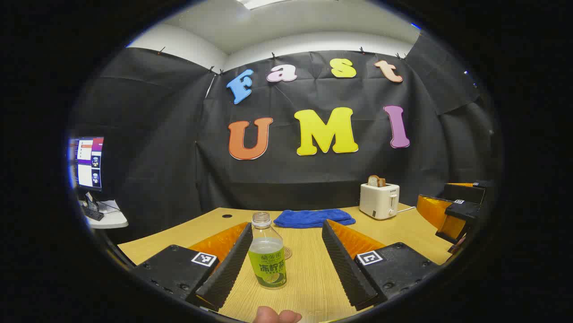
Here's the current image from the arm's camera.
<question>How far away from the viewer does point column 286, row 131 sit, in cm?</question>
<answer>Approx. 76.6 cm.</answer>
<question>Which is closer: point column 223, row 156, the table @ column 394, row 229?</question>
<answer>The table @ column 394, row 229.</answer>
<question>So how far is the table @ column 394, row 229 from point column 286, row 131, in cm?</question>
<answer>Approx. 72.7 cm.</answer>
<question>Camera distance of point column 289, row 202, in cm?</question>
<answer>Approx. 73.0 cm.</answer>
